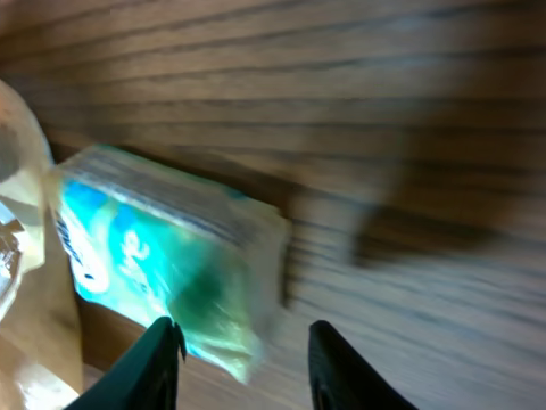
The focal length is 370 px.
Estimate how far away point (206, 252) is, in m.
0.09
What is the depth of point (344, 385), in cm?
6.6
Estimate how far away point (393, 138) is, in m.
0.09
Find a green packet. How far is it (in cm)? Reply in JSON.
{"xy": [173, 240], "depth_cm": 9.2}
